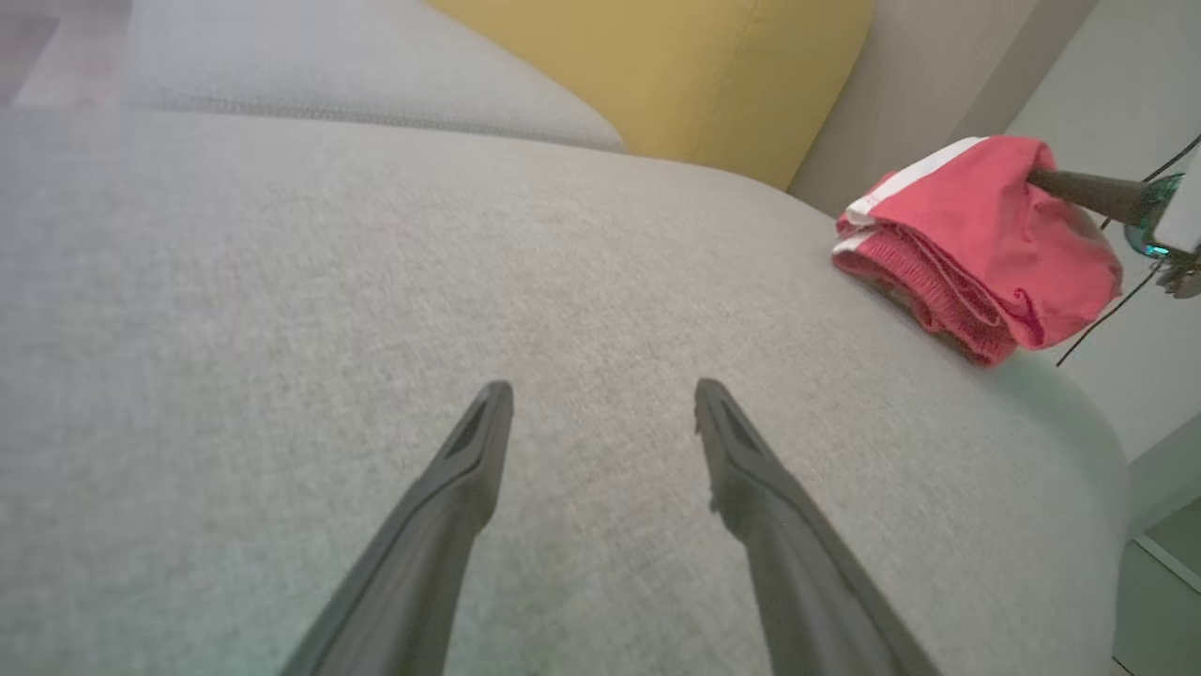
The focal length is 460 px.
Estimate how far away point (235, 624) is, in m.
0.080
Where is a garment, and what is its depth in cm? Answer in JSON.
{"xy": [975, 253], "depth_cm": 28.4}
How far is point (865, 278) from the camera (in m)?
0.341
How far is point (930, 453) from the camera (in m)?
0.206
